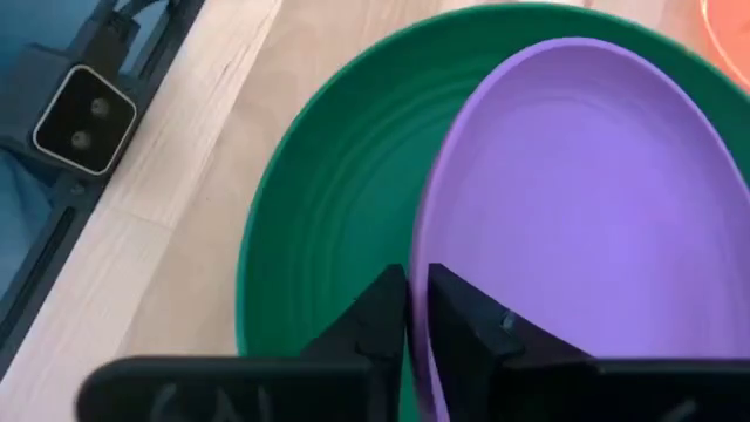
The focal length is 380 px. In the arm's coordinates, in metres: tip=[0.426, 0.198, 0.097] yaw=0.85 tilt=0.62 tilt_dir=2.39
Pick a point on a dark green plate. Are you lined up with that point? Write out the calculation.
Dark green plate: at (316, 201)
Going straight down, the gripper lands at: (392, 293)
Offset right in the image ≈ -0.036 m
Offset up in the image ≈ 0.039 m
Image right, in the arm's axes = (cos(yaw), sin(yaw)) = (cos(0.85), sin(0.85)) = (0.660, 0.751)
Image up, in the arm's axes = (-sin(yaw), cos(yaw)) = (-0.751, 0.660)
Move = offset right * image right + offset up * image up = -0.036 * (0.660, 0.751) + 0.039 * (-0.751, 0.660) = (-0.053, -0.001) m
Target = tip + move = (0.426, 0.198) + (-0.053, -0.001) = (0.373, 0.197) m
Distance to move = sqrt((-0.053)^2 + (-0.001)^2) = 0.053 m
Lined up (within 0.02 m)? 0.053 >= 0.02, so no
